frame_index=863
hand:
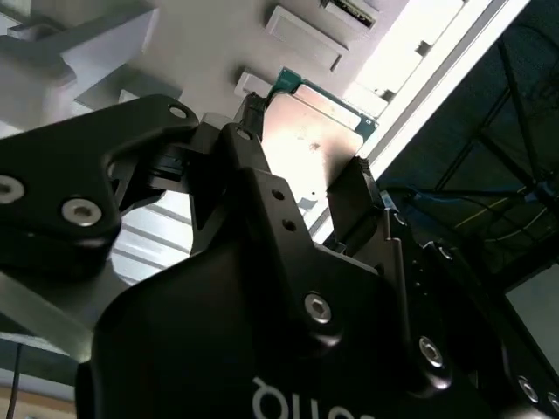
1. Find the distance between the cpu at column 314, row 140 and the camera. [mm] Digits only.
147
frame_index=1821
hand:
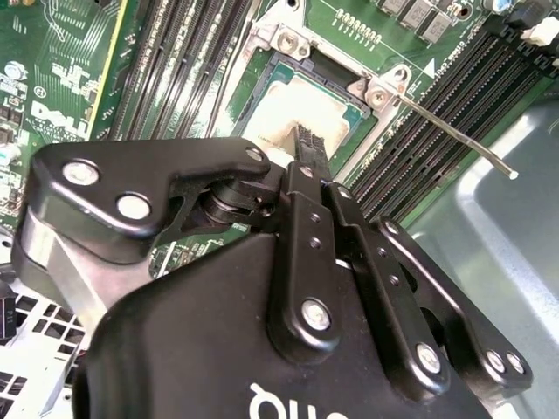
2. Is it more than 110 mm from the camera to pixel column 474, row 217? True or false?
true
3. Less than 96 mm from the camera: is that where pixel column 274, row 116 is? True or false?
false
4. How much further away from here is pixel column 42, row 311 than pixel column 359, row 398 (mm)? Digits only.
183
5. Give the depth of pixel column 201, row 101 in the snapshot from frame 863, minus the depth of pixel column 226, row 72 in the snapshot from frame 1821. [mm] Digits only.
115
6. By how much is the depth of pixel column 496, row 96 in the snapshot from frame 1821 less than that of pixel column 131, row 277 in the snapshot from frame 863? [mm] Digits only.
245
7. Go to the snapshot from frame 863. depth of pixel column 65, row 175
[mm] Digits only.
68
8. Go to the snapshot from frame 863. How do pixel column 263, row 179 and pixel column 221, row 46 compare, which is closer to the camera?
pixel column 263, row 179
